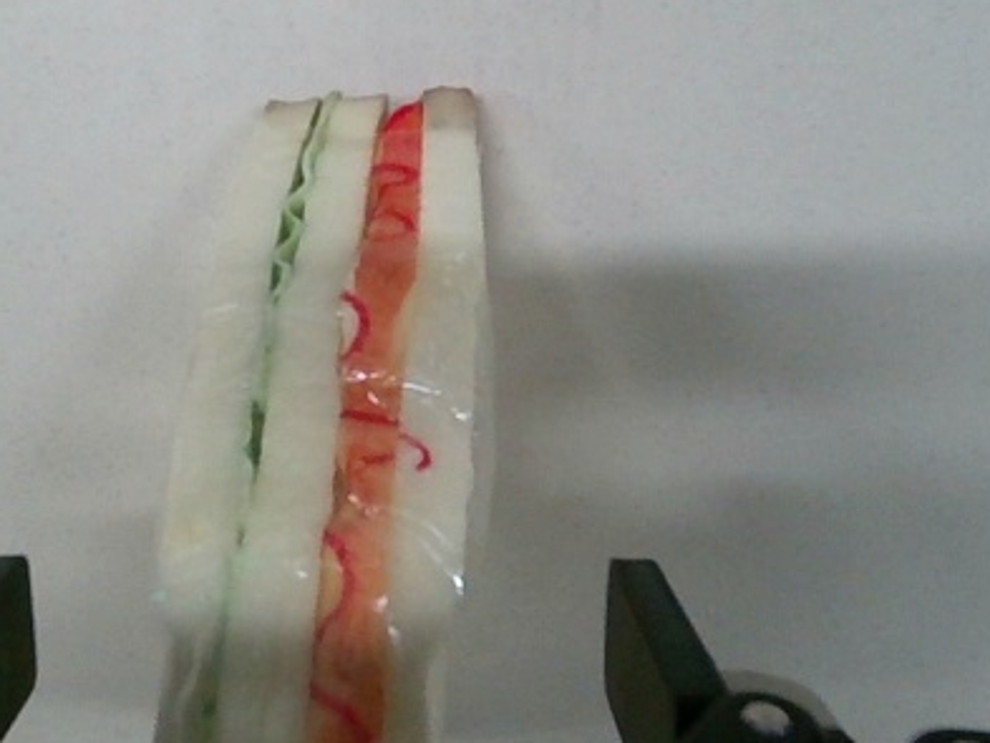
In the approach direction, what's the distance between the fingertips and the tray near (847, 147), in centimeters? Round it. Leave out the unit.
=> 6
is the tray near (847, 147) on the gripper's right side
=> Yes.
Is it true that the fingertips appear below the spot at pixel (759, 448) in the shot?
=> Yes.
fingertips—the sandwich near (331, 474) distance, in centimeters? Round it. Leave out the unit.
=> 3
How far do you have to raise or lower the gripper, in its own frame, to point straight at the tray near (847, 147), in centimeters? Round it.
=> 7 up
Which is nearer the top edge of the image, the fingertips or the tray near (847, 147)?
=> The tray near (847, 147).
